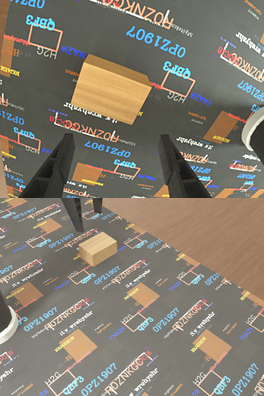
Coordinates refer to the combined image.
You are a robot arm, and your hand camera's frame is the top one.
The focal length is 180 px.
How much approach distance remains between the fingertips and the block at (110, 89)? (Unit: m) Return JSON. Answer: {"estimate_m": 0.061}
